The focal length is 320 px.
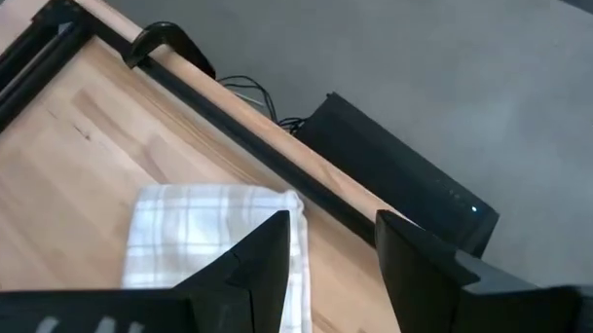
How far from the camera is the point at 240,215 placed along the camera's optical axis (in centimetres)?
32.5

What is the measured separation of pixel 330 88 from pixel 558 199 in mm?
931

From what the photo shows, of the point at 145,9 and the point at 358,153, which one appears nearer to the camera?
the point at 358,153

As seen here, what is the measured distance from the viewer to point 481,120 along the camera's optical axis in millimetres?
1187

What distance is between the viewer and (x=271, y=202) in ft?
1.030

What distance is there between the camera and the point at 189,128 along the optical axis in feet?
1.303

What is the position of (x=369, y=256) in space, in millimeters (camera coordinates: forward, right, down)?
(319, 75, 92)

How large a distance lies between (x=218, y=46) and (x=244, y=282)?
156.8 centimetres

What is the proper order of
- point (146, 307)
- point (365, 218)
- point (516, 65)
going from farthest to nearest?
point (516, 65) → point (365, 218) → point (146, 307)

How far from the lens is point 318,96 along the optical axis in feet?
4.350

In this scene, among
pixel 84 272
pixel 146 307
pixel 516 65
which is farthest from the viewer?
pixel 516 65

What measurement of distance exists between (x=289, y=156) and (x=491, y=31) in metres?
1.350

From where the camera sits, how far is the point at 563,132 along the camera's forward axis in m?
1.120

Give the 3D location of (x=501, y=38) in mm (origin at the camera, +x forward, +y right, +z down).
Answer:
(1259, 842, -525)

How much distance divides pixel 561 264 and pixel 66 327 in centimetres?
137.2

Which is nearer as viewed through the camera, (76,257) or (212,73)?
(76,257)

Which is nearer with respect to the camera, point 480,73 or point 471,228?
point 471,228

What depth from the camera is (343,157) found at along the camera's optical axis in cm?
70.1

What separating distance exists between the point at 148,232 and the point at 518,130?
1296 millimetres

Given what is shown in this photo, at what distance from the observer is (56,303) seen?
3.6cm

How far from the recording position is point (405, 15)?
1.362 m

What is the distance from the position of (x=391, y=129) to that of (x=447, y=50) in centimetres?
41.9

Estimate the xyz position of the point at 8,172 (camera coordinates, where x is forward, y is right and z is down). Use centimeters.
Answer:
(42.9, -38.2, 0.9)
